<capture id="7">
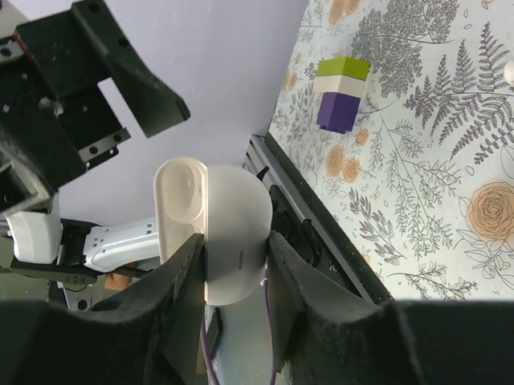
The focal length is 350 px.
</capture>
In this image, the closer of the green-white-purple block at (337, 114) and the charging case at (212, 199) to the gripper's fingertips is the charging case.
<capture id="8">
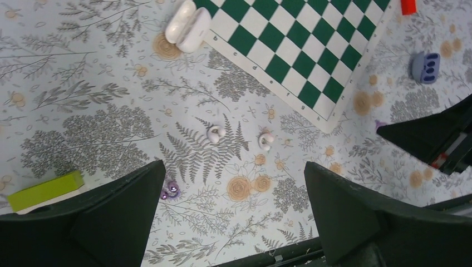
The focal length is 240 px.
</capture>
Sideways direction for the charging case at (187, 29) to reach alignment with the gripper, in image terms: right.
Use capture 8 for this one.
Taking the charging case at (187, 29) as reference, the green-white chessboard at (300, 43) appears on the right side in the photo.
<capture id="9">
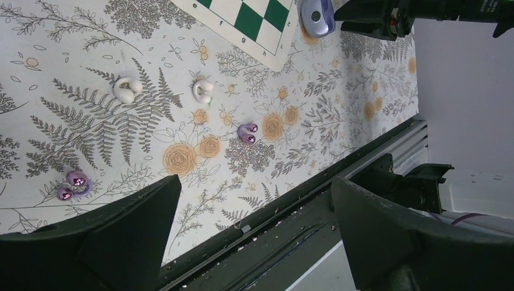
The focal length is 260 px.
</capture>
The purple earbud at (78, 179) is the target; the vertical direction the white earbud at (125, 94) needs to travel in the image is down.
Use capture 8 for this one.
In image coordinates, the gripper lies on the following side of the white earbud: right.
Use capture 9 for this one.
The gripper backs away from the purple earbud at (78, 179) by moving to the right.
